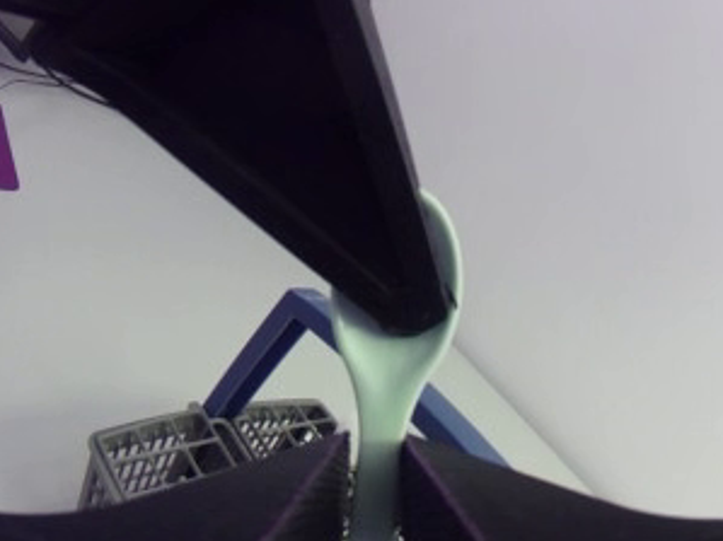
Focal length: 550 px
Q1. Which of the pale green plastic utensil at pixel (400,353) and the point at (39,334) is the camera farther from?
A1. Probably the point at (39,334).

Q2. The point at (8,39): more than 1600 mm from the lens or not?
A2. no

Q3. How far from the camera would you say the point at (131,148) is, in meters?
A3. Roughly 0.772 m.

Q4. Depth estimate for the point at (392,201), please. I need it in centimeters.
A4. Roughly 8.7 cm.

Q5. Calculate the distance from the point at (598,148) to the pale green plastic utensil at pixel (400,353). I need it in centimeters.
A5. Best guess: 69.0 cm.

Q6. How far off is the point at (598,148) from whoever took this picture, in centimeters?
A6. Somewhere near 69.0 cm.

